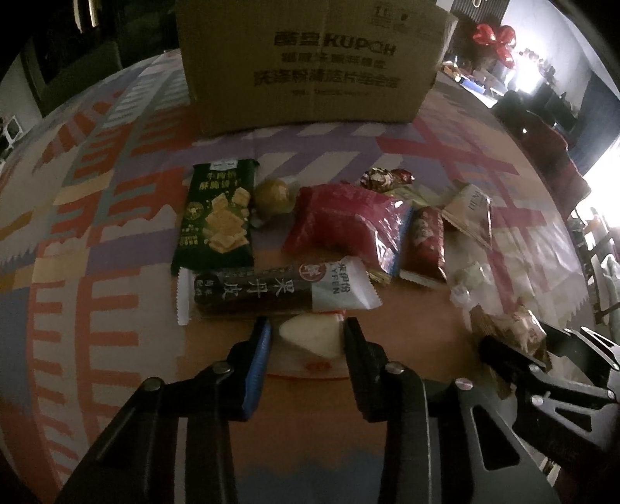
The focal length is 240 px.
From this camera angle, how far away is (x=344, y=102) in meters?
0.183

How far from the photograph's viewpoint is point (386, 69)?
15.0 centimetres

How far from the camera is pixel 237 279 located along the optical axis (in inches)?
4.75

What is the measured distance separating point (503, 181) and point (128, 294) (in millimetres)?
405

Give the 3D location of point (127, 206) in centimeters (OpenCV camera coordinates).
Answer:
(-14.7, -4.7, 15.0)

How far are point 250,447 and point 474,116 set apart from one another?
0.536 m

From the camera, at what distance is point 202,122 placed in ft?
0.535

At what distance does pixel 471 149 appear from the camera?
0.231m

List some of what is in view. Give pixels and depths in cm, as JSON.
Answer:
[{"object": "green cracker pack", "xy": [217, 217], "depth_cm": 14.1}, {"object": "dark long bar", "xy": [271, 289], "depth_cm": 11.8}, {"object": "red bag", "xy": [349, 225], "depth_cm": 11.9}, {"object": "large cardboard box", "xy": [310, 62], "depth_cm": 13.7}, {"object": "small dark-red pack", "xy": [424, 244], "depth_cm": 13.9}, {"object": "small white wrapped pastry", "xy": [312, 339], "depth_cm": 11.0}]

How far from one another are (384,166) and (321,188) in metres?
0.086

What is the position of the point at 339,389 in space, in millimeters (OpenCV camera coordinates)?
(18, 69, 118)

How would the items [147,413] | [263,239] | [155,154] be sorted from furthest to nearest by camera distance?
[155,154]
[263,239]
[147,413]

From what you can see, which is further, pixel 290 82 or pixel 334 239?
pixel 290 82

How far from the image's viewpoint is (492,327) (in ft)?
0.383

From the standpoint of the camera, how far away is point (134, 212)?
0.487 ft

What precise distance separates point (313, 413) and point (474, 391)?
8.5 cm

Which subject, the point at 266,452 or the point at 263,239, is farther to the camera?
the point at 263,239

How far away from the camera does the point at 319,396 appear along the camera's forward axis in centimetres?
11.5
